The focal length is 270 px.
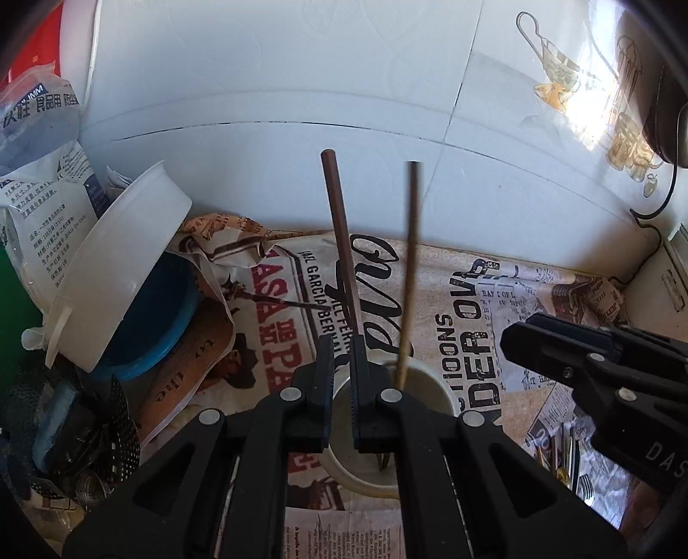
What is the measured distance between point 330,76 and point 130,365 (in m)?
0.28

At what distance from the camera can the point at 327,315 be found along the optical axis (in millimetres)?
279

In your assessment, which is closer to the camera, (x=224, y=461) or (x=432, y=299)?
(x=224, y=461)

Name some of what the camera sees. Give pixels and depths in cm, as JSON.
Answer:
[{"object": "blue lid", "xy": [158, 314], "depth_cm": 19.0}, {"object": "tiled wall", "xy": [300, 85], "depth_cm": 16.8}, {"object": "white tub", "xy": [117, 266], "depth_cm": 10.8}, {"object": "white cup", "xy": [434, 386], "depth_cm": 15.1}, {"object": "newsprint-patterned cloth", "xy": [474, 302], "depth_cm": 31.3}]

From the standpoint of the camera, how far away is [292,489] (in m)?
0.17

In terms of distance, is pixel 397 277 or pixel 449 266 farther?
pixel 397 277

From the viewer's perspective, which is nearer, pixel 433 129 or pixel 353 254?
pixel 433 129

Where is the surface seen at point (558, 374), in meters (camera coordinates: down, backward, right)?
(0.037, -0.071, 0.082)

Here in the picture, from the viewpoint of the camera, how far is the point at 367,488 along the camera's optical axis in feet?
0.36

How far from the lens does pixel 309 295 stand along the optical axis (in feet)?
0.95

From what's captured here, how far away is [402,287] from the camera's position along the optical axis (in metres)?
0.31

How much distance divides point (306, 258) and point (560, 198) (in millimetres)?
322

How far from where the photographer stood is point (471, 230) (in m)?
0.28

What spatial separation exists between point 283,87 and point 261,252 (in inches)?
6.20

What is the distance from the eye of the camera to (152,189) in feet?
0.43

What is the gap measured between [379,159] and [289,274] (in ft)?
0.53

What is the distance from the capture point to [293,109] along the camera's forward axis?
0.18 meters

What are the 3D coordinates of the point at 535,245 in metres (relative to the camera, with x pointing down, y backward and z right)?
(-0.044, -0.292, 0.261)
